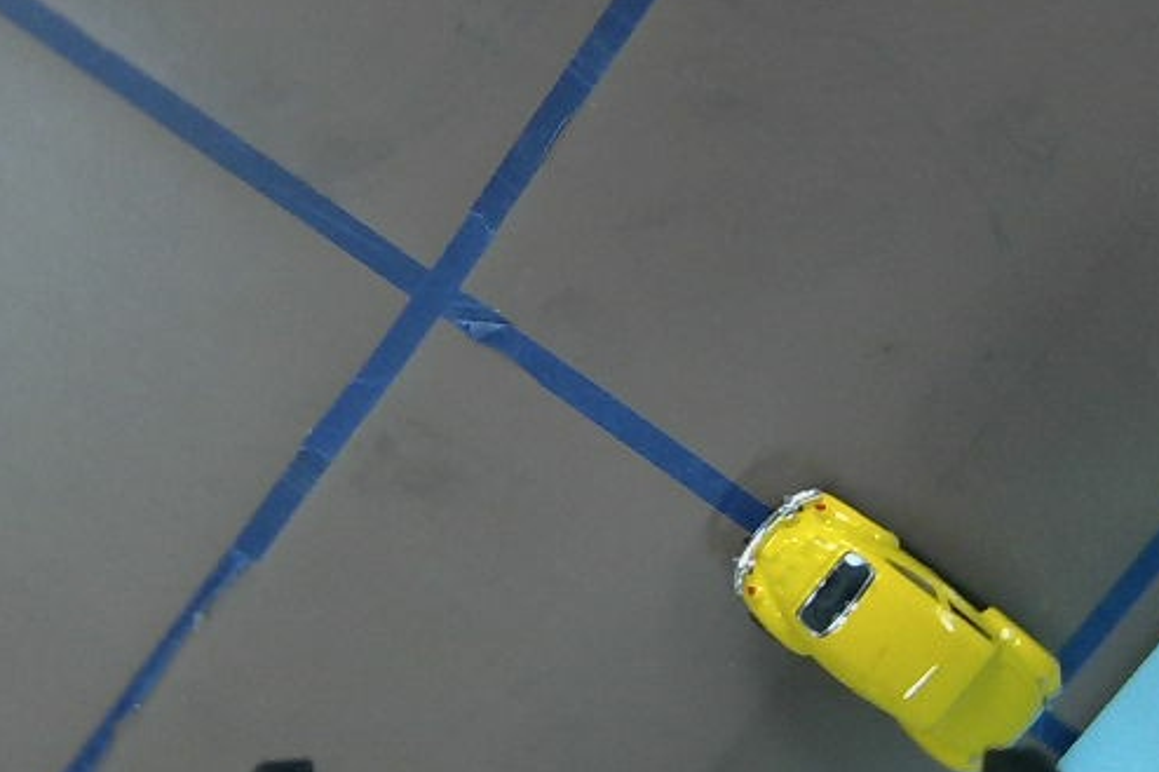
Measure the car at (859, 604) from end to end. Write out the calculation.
Actual size: about 10.0 cm
Endpoints: (759, 529), (1026, 729)
Size in pixels = sqrt((1026 - 759)^2 + (729 - 529)^2) = 334 px
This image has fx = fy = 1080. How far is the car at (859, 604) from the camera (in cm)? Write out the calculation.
Distance = focal length * actual size / size in pixels = 1080 * 10.0 / 334 = 32.3 cm
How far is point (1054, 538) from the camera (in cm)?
35.1
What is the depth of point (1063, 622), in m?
0.357
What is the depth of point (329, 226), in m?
0.326
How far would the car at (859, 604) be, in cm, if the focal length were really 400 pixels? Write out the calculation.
Distance = focal length * actual size / size in pixels = 400 * 10.0 / 334 = 12.0 cm
